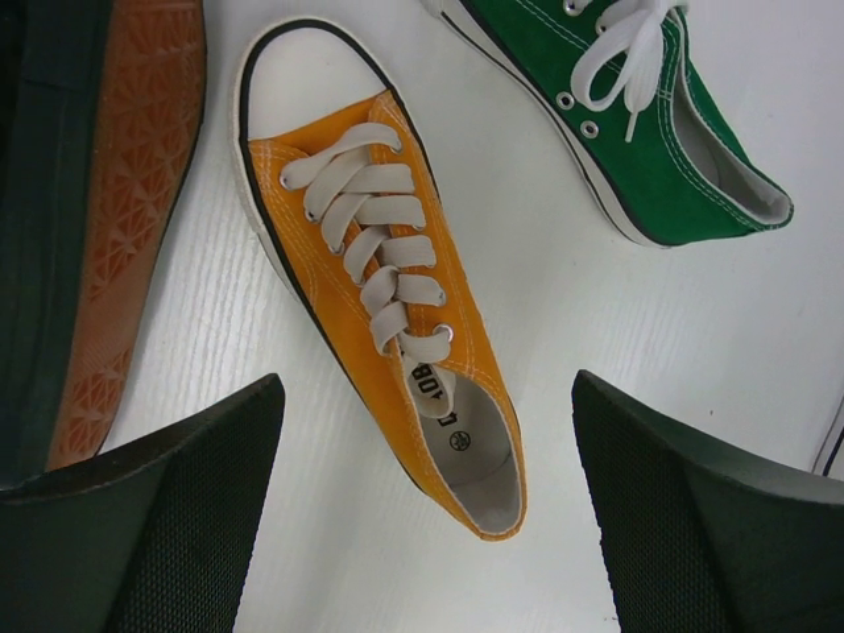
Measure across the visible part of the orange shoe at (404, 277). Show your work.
Actual size ≈ 7.3 cm
Edge pixels: (309, 310), (458, 259)
Size in the image = √((458 − 309)² + (310 − 259)²) = 157 px
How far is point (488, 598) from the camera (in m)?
0.324
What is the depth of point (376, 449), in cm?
29.0
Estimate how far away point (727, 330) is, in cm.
32.5
